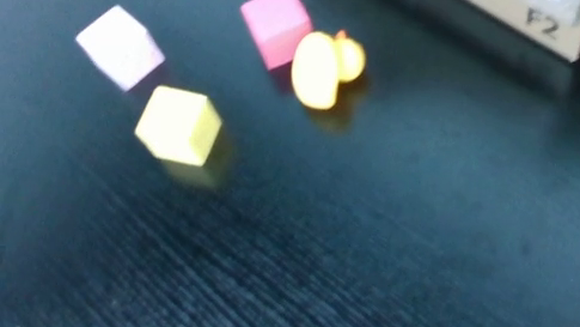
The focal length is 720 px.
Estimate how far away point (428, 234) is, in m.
0.44
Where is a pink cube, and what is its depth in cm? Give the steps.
Pixel: (278, 19)
Edges: (253, 39), (306, 14)
Span in the image = √((306 − 253)² + (39 − 14)²) = 59 px
Actual span ≈ 4.0 cm
Depth = focal length × actual span / span in the image = 720 × 4.0 / 59 = 48.8 cm
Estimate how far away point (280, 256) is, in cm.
43.6
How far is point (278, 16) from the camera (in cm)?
50.0
